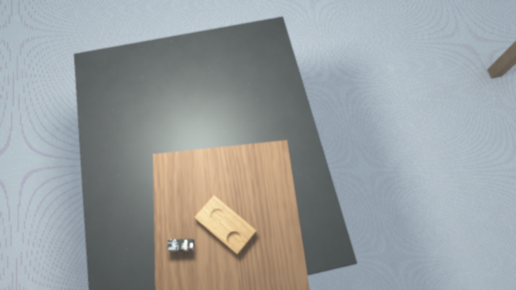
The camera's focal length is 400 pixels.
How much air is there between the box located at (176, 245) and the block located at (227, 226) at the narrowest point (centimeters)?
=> 4.4
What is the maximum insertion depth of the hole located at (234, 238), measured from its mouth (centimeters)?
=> 0.9
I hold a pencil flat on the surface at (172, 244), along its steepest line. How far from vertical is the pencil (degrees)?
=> 90
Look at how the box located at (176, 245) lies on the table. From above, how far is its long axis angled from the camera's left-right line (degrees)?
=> 2
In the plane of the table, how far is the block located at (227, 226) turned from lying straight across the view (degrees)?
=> 39
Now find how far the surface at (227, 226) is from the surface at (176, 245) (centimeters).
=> 14.1
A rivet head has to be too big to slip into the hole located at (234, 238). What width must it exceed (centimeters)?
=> 4.0
